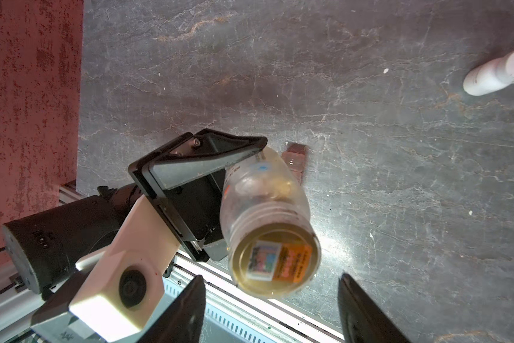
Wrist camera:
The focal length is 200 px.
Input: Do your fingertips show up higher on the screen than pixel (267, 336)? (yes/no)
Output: Yes.
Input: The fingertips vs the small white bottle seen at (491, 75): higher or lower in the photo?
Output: Lower.
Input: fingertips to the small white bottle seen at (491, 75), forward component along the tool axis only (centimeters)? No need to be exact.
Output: 19
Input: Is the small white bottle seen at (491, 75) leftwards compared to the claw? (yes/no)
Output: No.
